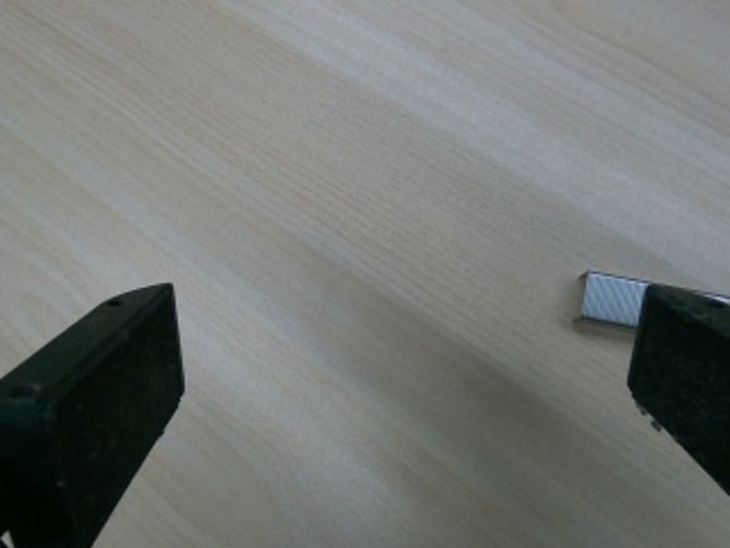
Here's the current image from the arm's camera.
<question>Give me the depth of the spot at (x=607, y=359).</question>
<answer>Approx. 13.3 cm</answer>
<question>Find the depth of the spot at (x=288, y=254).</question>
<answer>Approx. 15.6 cm</answer>
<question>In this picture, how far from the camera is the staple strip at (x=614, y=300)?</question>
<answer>Approx. 12.7 cm</answer>
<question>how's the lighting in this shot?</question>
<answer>fairly dim, with soft shadows</answer>
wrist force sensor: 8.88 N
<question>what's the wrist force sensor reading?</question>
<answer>the wrist force sensor reads 8.88 N.</answer>
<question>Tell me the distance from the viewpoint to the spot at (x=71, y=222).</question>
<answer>Approx. 17.5 cm</answer>
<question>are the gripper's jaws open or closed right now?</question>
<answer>the jaws are open, with a wide gap between them.</answer>
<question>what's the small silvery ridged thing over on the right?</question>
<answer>looks like a strip of staples</answer>
